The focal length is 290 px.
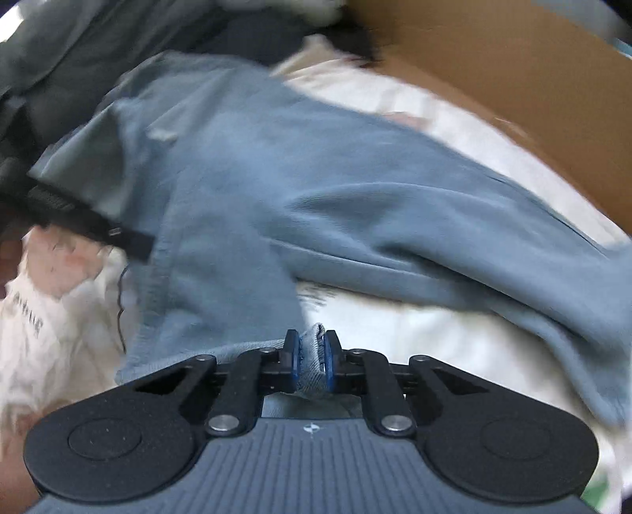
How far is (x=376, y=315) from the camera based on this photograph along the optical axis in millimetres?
204

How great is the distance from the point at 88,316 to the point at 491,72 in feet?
2.019

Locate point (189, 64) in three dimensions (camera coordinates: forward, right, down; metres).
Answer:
(0.413, -0.229, -0.371)

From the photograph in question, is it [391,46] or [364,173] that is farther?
[391,46]

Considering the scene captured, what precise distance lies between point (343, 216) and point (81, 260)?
28.6 cm

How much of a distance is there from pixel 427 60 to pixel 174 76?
0.466 metres

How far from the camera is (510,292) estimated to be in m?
0.177

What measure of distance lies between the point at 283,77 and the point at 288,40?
0.092 meters

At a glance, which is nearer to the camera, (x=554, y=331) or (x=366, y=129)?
(x=554, y=331)

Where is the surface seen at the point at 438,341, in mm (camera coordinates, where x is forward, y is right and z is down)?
(188, 86, 52)

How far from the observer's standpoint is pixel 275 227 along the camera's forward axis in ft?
0.738

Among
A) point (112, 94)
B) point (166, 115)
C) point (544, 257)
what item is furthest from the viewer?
point (112, 94)

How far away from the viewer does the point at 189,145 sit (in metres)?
0.305

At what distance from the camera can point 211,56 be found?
402mm

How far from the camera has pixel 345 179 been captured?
0.831 feet

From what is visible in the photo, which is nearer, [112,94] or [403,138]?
[403,138]

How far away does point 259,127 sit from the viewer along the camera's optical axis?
31.4 centimetres

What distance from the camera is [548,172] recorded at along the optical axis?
0.270 metres

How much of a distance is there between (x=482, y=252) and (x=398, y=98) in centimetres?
26.0

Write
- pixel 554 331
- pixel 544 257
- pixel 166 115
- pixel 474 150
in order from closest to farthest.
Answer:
pixel 554 331 < pixel 544 257 < pixel 474 150 < pixel 166 115

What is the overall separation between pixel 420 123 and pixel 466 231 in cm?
17.9

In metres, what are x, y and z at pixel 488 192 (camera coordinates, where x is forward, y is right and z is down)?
(0.249, 0.172, -0.073)

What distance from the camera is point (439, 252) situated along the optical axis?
0.201 metres
